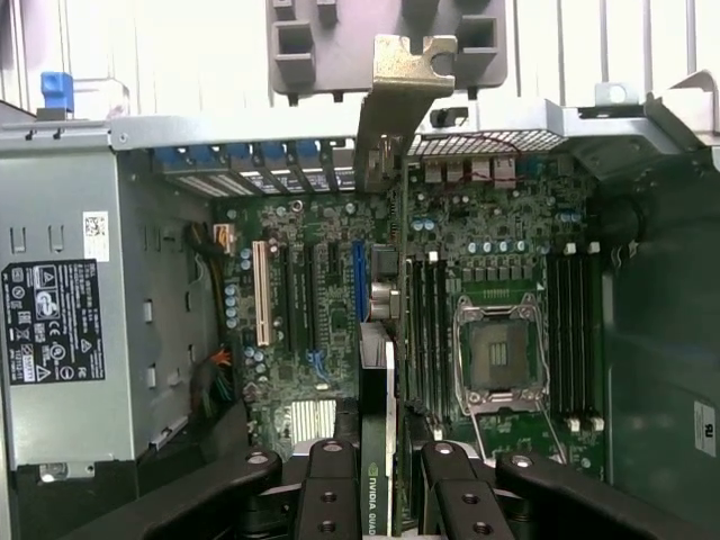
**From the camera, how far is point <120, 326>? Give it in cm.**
23.1cm

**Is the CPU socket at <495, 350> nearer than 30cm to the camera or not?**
no

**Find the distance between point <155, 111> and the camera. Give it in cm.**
38.9cm

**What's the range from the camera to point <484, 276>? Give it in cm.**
37.6cm

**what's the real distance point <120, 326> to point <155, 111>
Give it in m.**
0.240m

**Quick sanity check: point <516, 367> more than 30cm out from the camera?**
yes

